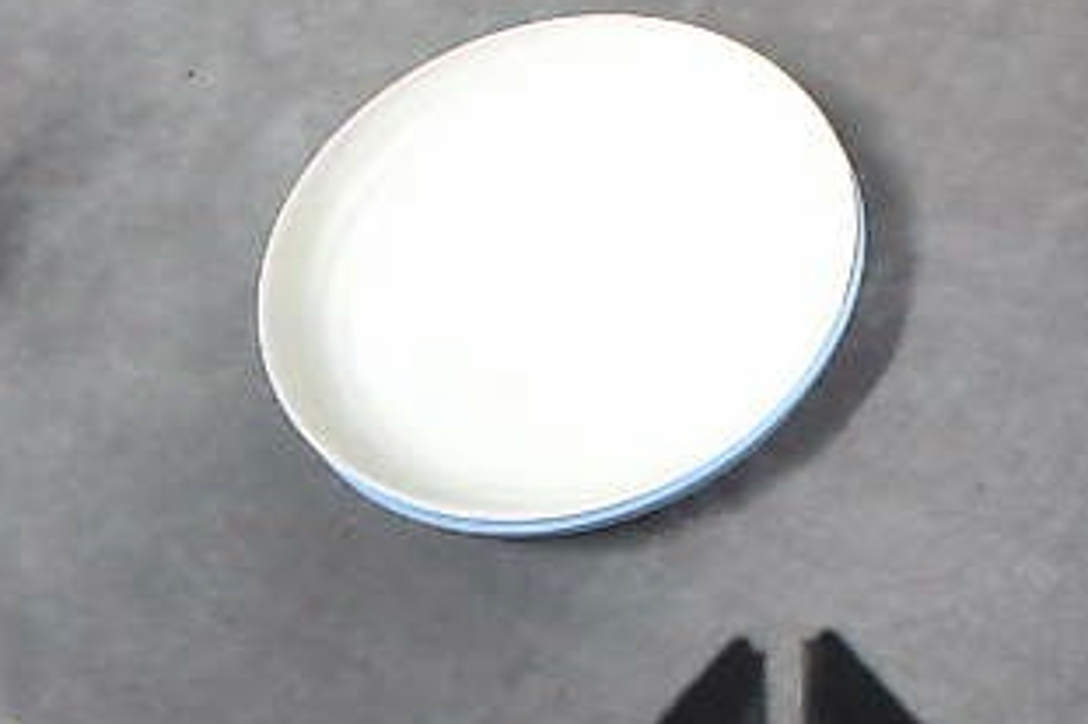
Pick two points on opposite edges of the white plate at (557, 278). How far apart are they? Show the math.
Physical size ≈ 20.0 cm
Edge pixels: (307, 443), (814, 105)
Size in pixels = √((814 − 307)² + (443 − 105)²) = 609 px
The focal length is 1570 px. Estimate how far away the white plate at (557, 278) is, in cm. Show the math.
Distance from the camera = focal length × physical size ÷ size in pixels = 1570 × 20.0 ÷ 609 = 51.6 cm
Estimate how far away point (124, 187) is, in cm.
63.1
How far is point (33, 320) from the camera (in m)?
0.598
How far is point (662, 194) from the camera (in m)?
0.552
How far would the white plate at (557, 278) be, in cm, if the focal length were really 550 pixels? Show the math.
Distance from the camera = focal length × physical size ÷ size in pixels = 550 × 20.0 ÷ 609 = 18.1 cm
